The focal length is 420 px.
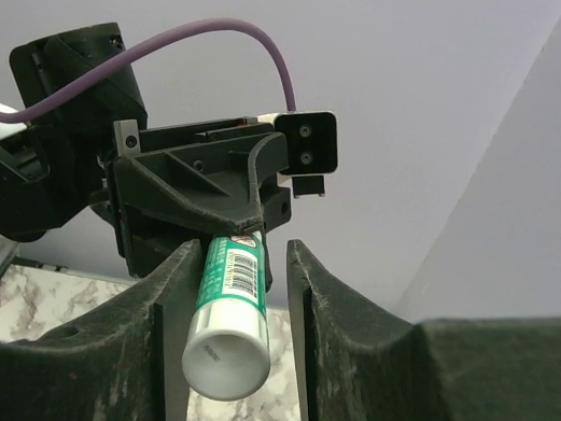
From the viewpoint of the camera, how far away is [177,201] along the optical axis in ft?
0.53

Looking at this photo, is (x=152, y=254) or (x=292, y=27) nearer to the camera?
(x=152, y=254)

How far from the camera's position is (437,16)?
61.5cm

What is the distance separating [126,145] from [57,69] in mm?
91

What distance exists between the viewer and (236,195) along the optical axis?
175mm

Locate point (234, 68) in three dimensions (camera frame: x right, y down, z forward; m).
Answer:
(-0.068, -0.209, 0.611)

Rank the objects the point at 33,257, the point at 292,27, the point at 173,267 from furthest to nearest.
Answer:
the point at 33,257 > the point at 292,27 > the point at 173,267

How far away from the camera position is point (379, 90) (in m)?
0.66

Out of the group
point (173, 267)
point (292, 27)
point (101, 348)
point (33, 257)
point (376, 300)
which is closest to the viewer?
point (101, 348)

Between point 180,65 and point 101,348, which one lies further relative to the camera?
point 180,65

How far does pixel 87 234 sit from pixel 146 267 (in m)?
0.61

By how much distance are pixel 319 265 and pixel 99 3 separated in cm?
57.5

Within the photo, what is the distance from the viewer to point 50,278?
2.237 ft

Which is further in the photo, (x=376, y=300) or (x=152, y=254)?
(x=376, y=300)

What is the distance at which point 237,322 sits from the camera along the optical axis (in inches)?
3.77

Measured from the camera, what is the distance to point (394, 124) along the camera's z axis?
2.283ft

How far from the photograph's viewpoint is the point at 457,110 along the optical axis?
0.70 m

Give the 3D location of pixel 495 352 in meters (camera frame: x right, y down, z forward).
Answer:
(0.017, 0.011, 0.034)

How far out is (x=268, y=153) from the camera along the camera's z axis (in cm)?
22.6

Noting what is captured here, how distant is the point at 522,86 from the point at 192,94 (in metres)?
0.53

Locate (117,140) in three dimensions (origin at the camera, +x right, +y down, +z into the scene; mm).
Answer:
(-76, -33, 193)

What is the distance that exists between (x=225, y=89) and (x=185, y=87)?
5.9cm

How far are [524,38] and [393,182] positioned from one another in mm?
297
